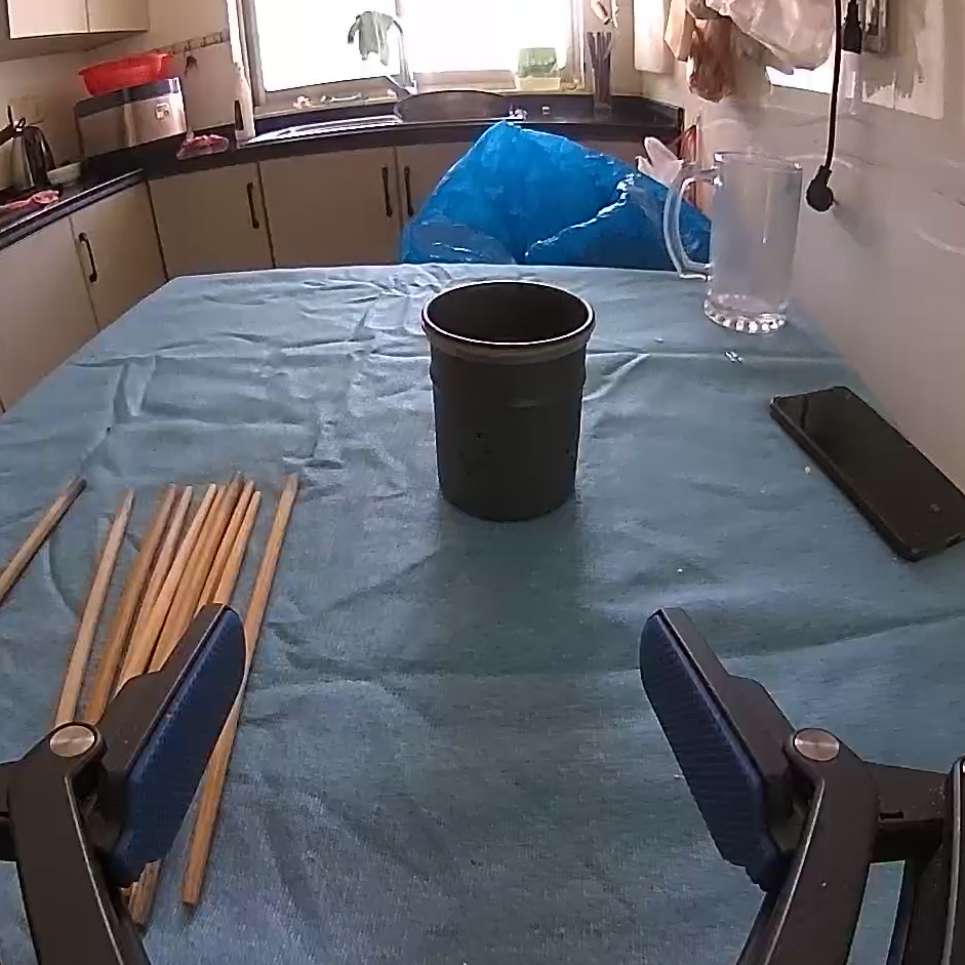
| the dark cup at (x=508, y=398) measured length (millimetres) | 126 |
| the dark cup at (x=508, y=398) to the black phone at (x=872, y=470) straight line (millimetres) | 237 |
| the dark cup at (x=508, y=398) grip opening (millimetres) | 71 |
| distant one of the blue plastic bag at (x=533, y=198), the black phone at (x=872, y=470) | blue plastic bag |
